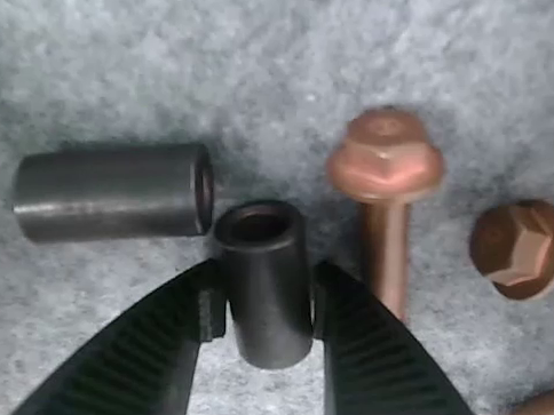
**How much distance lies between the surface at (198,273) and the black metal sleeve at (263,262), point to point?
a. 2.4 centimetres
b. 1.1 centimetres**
a

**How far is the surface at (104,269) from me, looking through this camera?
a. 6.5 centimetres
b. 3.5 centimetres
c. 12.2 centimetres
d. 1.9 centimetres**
c

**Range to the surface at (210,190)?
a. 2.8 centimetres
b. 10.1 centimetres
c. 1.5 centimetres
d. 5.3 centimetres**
b

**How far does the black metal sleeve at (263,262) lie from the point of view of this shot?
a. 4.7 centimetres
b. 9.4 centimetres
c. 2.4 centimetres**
b

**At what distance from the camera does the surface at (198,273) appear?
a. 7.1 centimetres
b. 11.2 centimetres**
b

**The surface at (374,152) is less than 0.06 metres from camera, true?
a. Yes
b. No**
b

